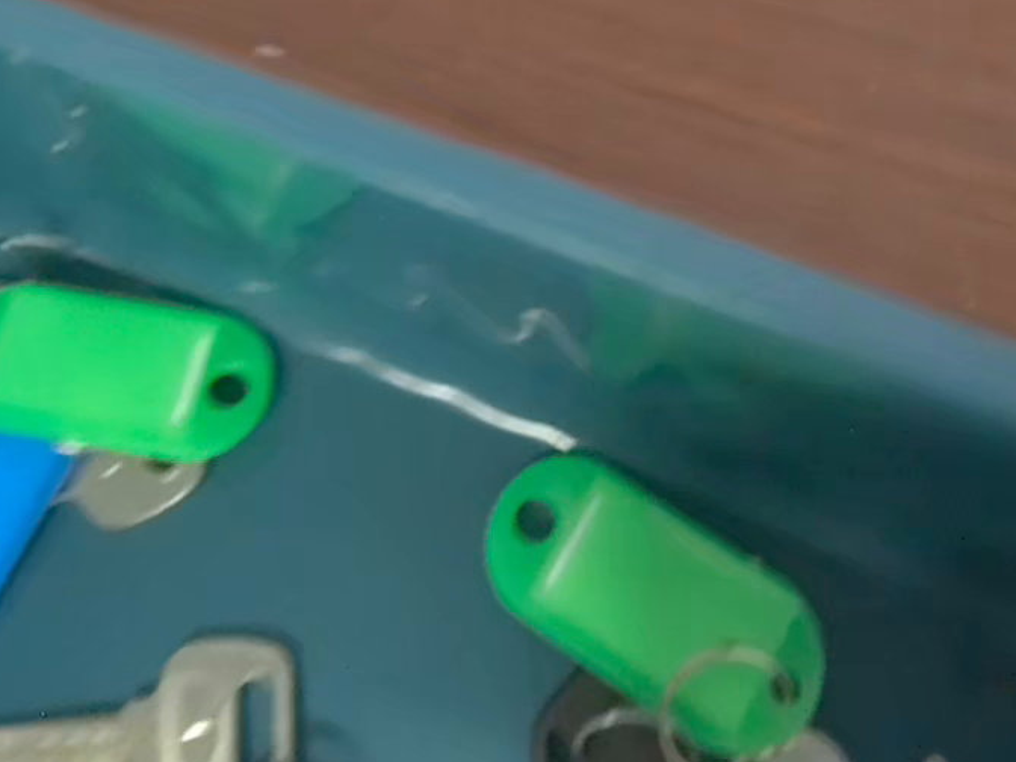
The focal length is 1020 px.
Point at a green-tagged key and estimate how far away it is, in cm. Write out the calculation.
Pixel: (623, 585)
Endpoints: (502, 494), (810, 713)
Apparent span = sqrt((810 - 502)**2 + (713 - 494)**2) = 378 px
Real span ~ 4.9 cm
Distance = focal length * real span / apparent span = 1020 * 4.9 / 378 = 13.2 cm
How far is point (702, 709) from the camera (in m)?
0.135
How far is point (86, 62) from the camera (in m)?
0.103
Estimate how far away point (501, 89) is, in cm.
17.2
